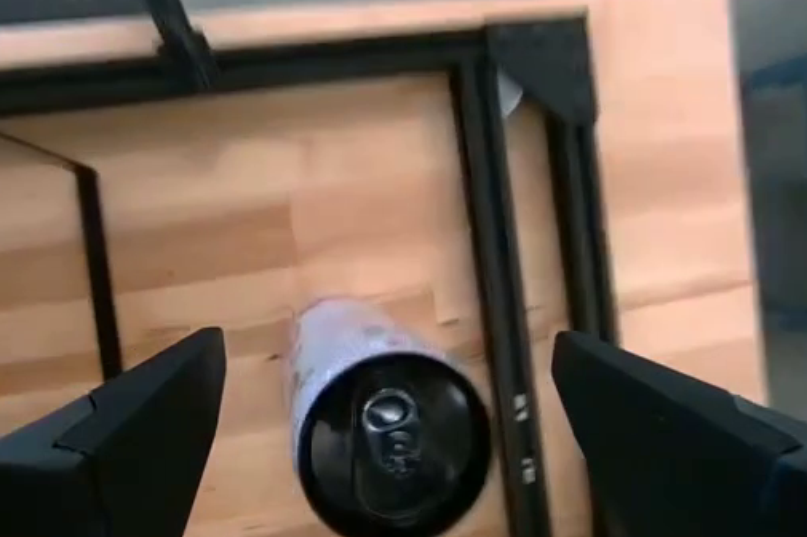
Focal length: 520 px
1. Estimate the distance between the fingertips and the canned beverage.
Distance is 4.0 cm.
